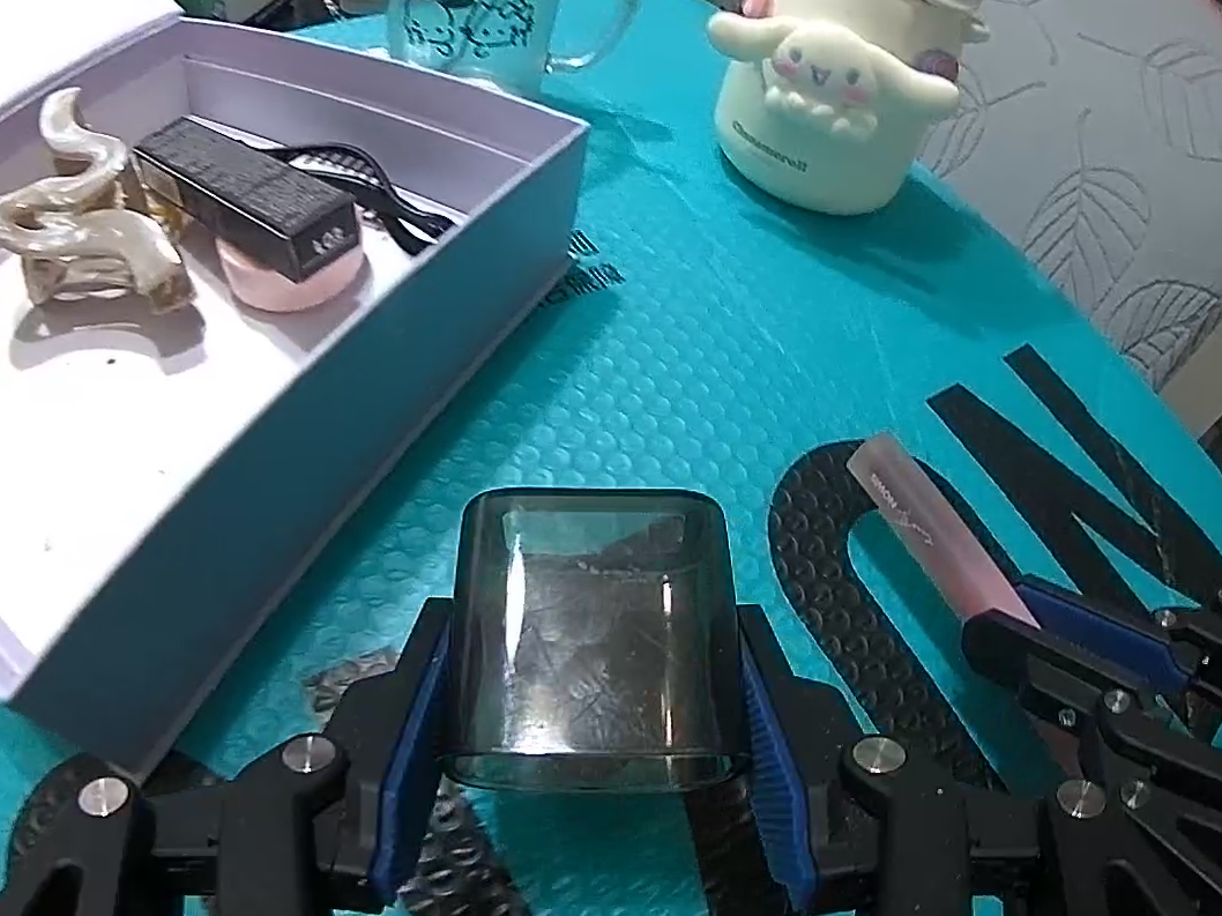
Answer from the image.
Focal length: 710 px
[request] How much is the width of the smoky translucent rounded-rectangular case?
[reply] Approx. 4.2 cm
[request] How far from the camera would you say the open box is?
[reply] Approx. 14.2 cm
[request] What's the depth to the carton?
[reply] Approx. 19.1 cm
[request] I'm trying to tell which is farther from the camera, the smoky translucent rounded-rectangular case or the mat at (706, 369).
[reply] The mat
[request] I want the one farther from the camera, the bottle or the tube.
[reply] The bottle
